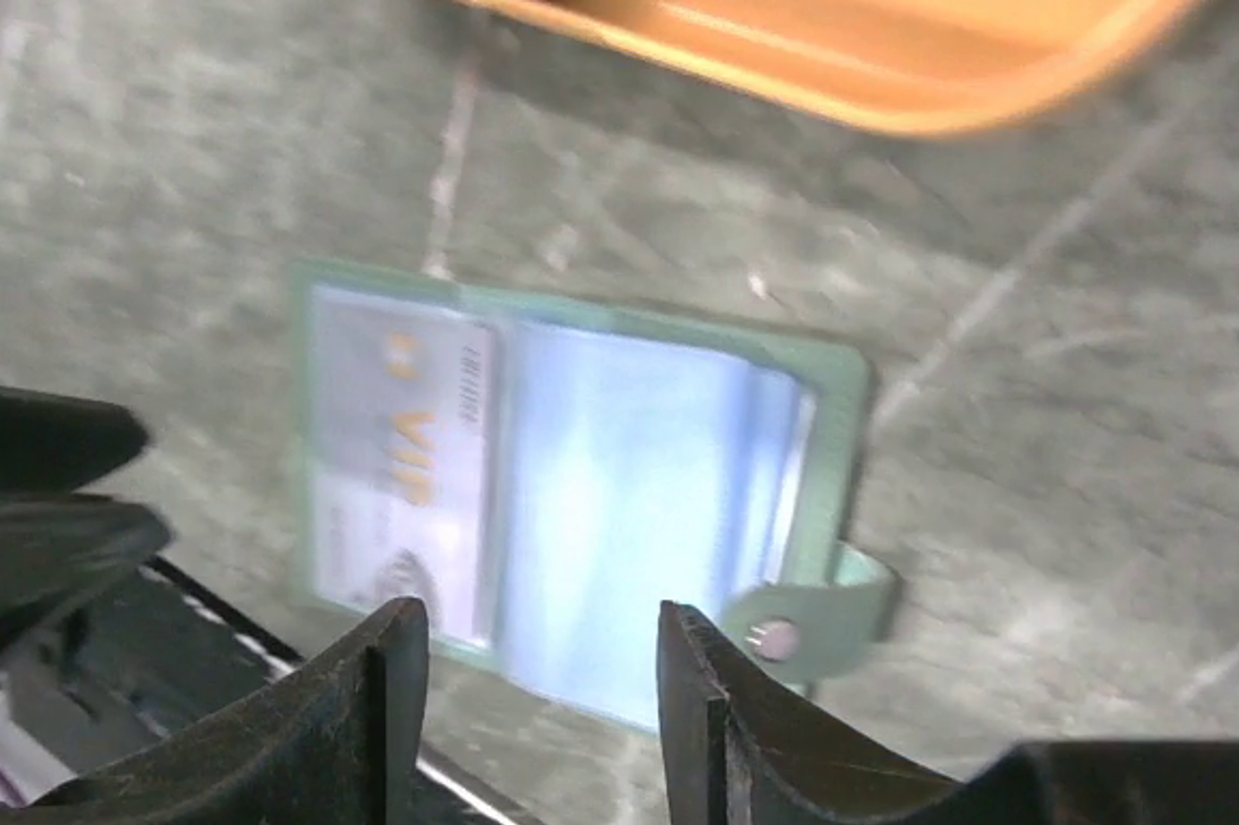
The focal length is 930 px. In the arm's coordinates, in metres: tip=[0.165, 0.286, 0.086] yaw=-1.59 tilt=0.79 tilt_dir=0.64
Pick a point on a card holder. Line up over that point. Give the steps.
Card holder: at (581, 459)
Going straight down, the gripper lands at: (713, 525)
Gap right in the picture ≈ -0.034 m
Gap up in the picture ≈ 0.011 m
Picture right, in the arm's axes = (cos(yaw), sin(yaw)) = (cos(-1.59), sin(-1.59)) = (-0.019, -1.000)
Picture up, in the arm's axes = (-sin(yaw), cos(yaw)) = (1.000, -0.019)
Move = gap right * picture right + gap up * picture up = -0.034 * (-0.019, -1.000) + 0.011 * (1.000, -0.019) = (0.012, 0.034) m
Target = tip + move = (0.165, 0.286) + (0.012, 0.034) = (0.177, 0.320) m
Length of the move = sqrt(0.012^2 + 0.034^2) = 0.036 m
Lined up already (within 0.02 m)? 0.036 >= 0.02, so no
